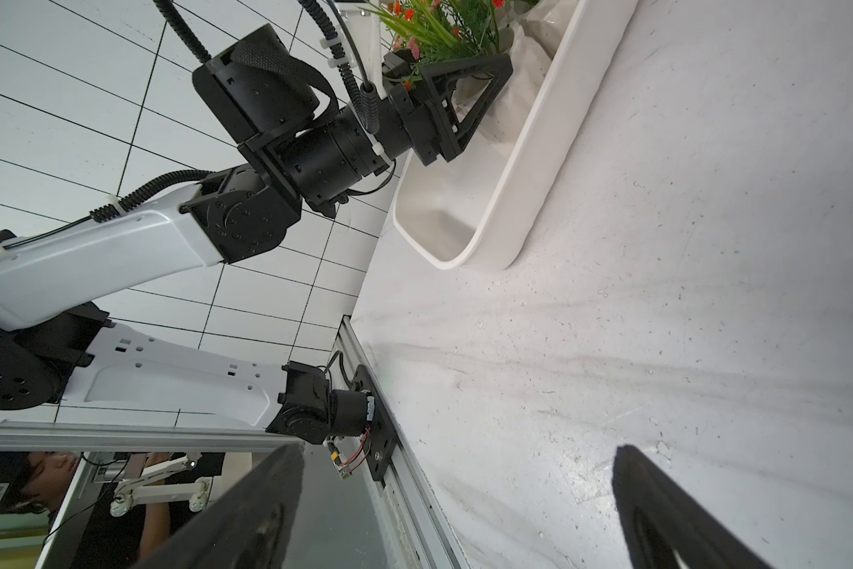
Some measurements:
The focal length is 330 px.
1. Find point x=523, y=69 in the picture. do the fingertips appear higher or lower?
lower
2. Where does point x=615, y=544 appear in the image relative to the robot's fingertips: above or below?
below
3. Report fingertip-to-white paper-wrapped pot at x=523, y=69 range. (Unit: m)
0.294 m
